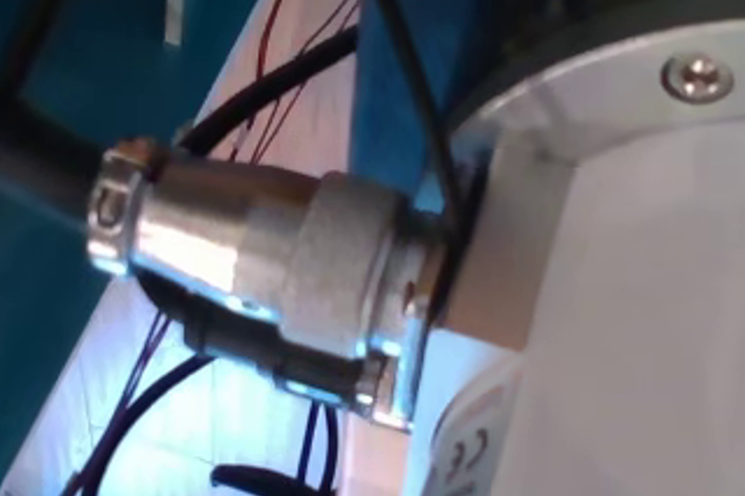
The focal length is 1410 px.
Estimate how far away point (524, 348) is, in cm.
17.2
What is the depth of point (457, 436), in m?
0.173
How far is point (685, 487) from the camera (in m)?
0.144
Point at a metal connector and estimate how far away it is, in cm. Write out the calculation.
Location: (329, 259)
Endpoints: (94, 193), (426, 321)
Apparent span = √((426 − 94)² + (321 − 193)²) = 356 px
Actual span ≈ 5.0 cm
Depth = focal length × actual span ÷ apparent span = 1410 × 5.0 ÷ 356 = 19.8 cm
